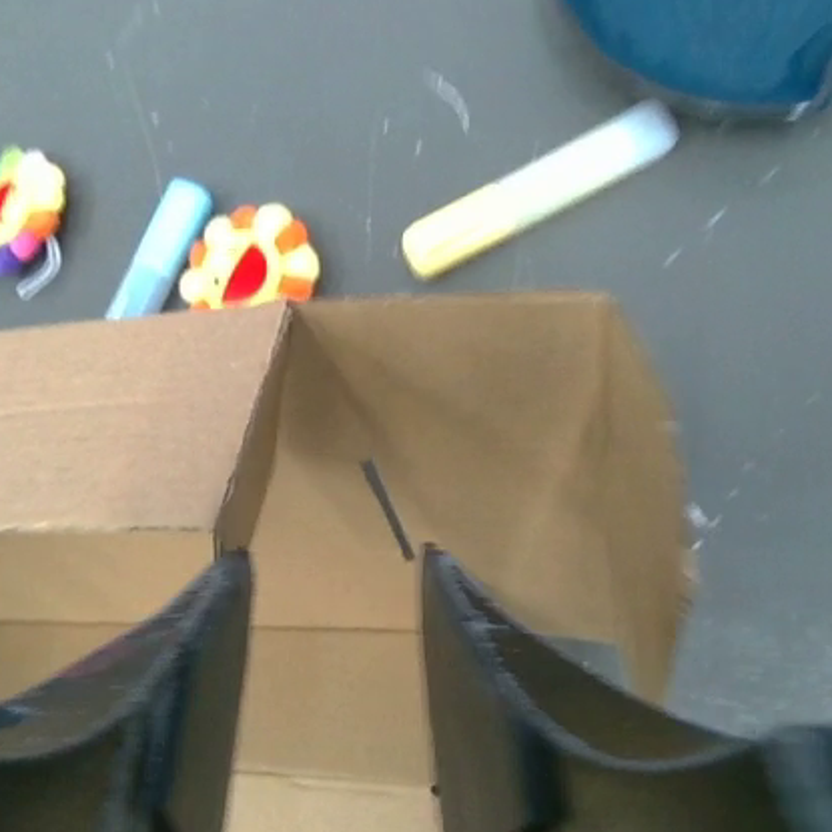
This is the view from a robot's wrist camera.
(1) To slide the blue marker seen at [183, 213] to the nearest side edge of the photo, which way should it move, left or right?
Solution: Left
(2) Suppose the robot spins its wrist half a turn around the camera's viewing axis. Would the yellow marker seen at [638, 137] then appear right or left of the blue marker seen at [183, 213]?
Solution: Left
